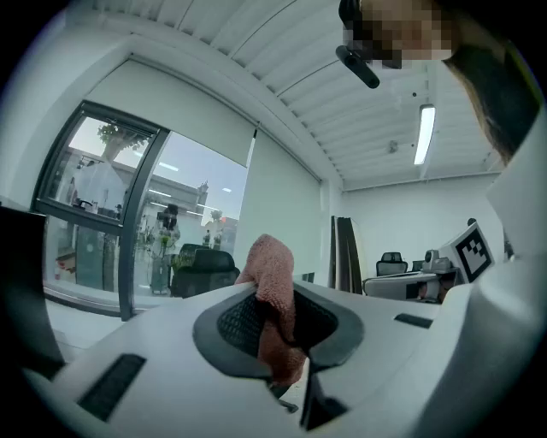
Taking depth into account, the spot at column 217, row 225 and the pinkish-brown cloth at column 271, row 287 are 4.0 feet apart.
The additional distance from the camera to the spot at column 217, row 225, beyond the pinkish-brown cloth at column 271, row 287, is 3.6 feet.
Of the spot at column 189, row 111 and the spot at column 267, row 126, the one sitting further away is the spot at column 267, row 126.
Looking through the camera, the spot at column 249, row 216 is about 4.4 feet away.
The distance between the lens and the spot at column 312, row 115 is 5.1 feet.
Of the pair the spot at column 279, row 182 and the spot at column 244, row 161, the one farther out is the spot at column 279, row 182.
